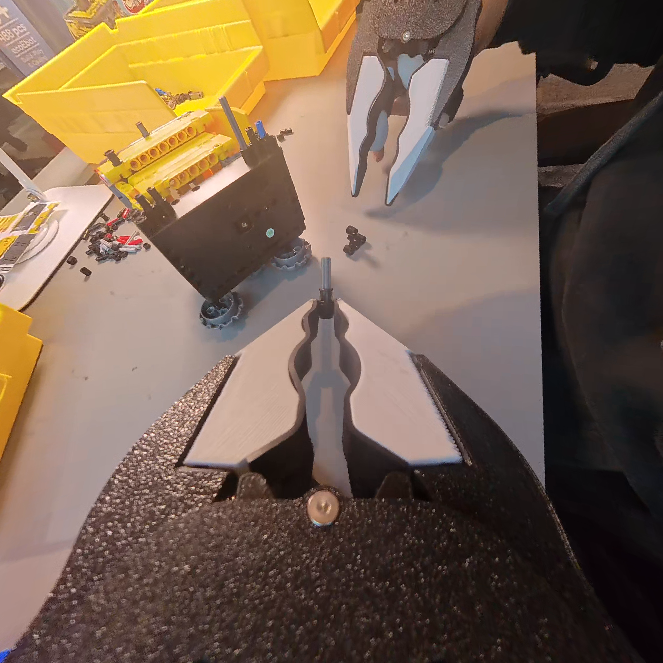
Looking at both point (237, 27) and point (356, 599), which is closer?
point (356, 599)

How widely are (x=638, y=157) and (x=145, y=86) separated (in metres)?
0.426

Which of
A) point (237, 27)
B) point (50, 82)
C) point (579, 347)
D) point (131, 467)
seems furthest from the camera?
point (50, 82)

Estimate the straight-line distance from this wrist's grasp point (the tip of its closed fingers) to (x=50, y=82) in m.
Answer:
0.606

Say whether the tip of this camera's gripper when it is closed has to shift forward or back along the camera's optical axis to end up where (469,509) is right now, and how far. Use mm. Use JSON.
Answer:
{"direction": "back", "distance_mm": 97}

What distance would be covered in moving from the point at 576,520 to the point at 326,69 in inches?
24.49

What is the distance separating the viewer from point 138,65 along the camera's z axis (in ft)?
1.566

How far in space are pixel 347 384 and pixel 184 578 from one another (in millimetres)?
163

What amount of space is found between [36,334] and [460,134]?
0.506m

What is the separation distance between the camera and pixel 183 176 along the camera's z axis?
0.187 metres

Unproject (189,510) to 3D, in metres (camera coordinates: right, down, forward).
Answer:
(-0.028, 0.036, 0.055)

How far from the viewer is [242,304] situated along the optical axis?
23.6 centimetres

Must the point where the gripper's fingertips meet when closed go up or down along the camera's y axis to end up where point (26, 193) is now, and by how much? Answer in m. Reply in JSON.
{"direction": "up", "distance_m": 0.217}

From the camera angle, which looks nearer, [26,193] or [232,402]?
[232,402]

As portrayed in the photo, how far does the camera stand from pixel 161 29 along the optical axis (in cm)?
42.4

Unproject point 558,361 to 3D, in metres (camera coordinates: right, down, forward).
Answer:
(0.149, 0.020, 0.182)

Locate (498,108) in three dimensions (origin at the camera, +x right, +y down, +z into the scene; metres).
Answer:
(0.183, -0.245, 0.305)

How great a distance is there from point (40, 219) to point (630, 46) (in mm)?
697

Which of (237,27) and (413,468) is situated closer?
(413,468)

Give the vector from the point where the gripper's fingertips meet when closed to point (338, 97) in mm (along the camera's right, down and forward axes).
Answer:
(9, -314, 237)

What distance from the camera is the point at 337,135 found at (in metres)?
0.349

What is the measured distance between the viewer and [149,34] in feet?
1.427

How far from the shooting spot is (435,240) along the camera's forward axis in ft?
0.801

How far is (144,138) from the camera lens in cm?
21.1

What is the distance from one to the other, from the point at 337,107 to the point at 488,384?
402 millimetres

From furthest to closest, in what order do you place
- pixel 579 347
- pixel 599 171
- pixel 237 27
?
pixel 237 27 → pixel 599 171 → pixel 579 347

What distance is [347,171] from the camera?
0.313m
